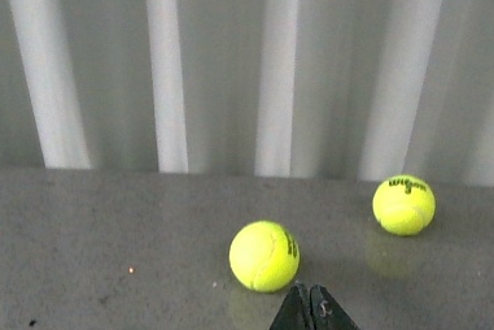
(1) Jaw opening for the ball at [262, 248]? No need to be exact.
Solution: roughly 7 centimeters
